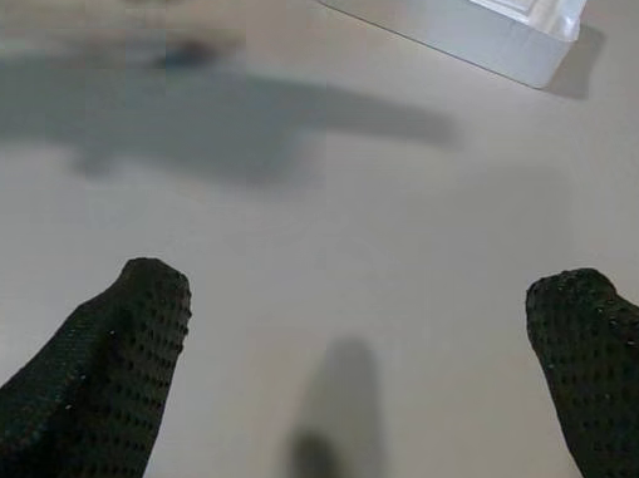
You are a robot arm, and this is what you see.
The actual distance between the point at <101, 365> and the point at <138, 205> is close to 5.2 inches.
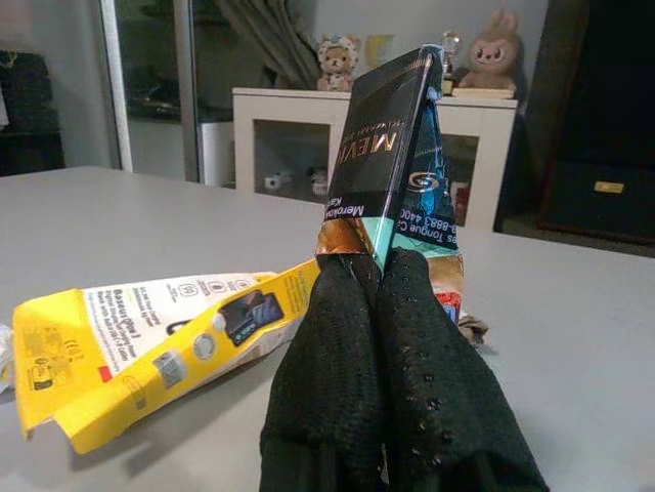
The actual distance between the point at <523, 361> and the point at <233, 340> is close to 8.3 inches.
